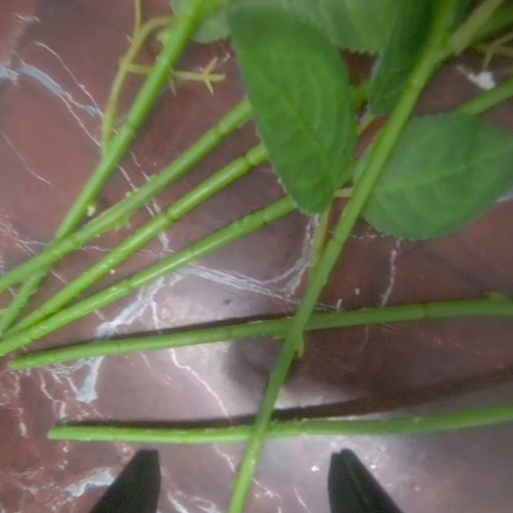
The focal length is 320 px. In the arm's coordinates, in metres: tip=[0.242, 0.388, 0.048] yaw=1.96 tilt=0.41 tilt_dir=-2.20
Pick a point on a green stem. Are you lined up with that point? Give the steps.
Green stem: at (337, 428)
Where the gripper would land: (263, 406)
Gap right in the image ≈ 0.029 m
Gap up in the image ≈ -0.004 m
Image right, in the arm's axes = (cos(yaw), sin(yaw)) = (cos(1.96), sin(1.96)) = (-0.379, 0.925)
Image up, in the arm's axes = (-sin(yaw), cos(yaw)) = (-0.925, -0.379)
Move = gap right × image right + gap up × image up = 0.029 × (-0.379, 0.925) + (-0.004) × (-0.925, -0.379) = (-0.007, 0.028) m
Target = tip + move = (0.242, 0.388) + (-0.007, 0.028) = (0.235, 0.416) m
Length of the move = √((-0.007)² + 0.028²) = 0.029 m
Lined up (within 0.02 m)? 0.029 ≥ 0.02, so no
